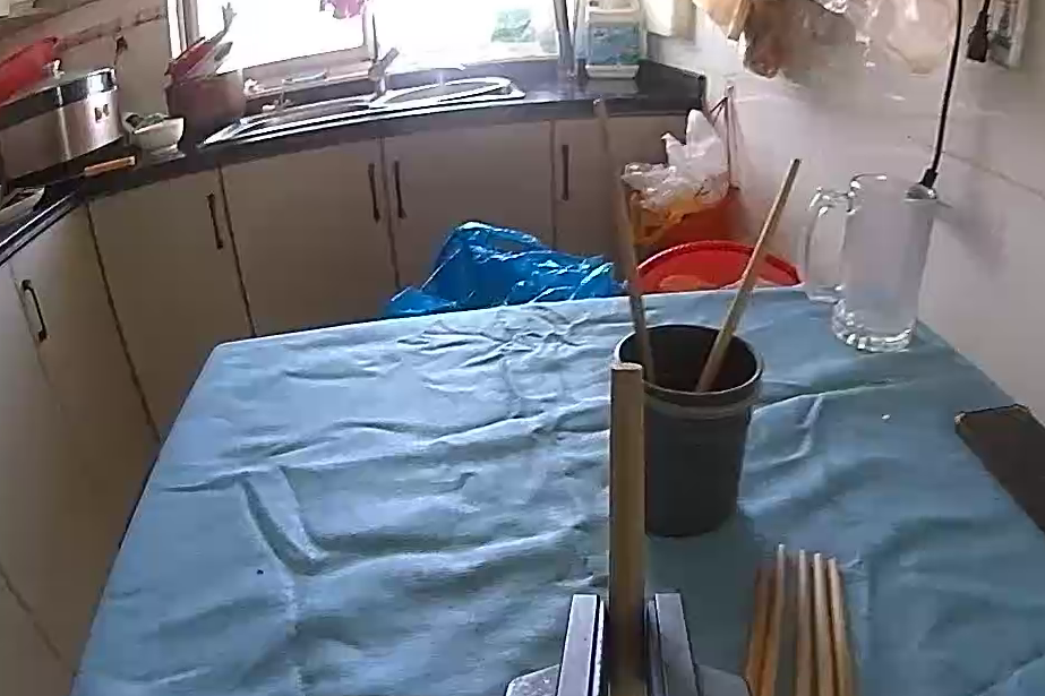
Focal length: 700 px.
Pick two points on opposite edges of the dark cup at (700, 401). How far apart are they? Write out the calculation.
Physical size ≈ 12.3 cm
Endpoints: (686, 535), (708, 328)
Apparent size = √((708 − 686)² + (535 − 328)²) = 208 px
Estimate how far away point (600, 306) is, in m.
0.666
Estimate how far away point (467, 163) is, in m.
1.386
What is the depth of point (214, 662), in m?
0.306
